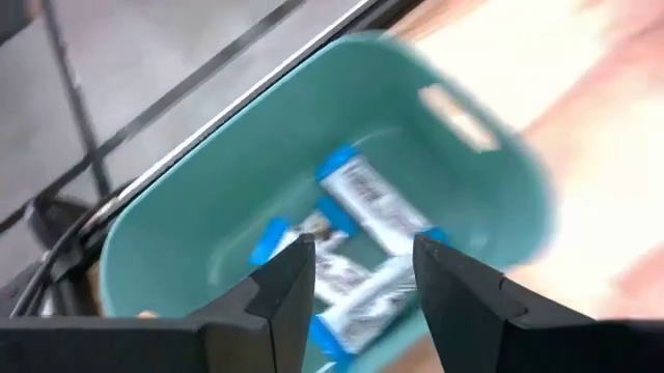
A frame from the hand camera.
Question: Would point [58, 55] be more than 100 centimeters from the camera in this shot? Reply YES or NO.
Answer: YES

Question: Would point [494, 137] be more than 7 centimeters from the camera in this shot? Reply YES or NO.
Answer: YES

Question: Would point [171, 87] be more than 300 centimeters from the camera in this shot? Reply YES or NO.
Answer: NO

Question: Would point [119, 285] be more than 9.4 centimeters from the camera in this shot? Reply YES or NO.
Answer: YES

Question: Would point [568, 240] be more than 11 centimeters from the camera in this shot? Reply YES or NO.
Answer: YES

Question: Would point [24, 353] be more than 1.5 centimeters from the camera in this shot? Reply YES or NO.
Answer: YES

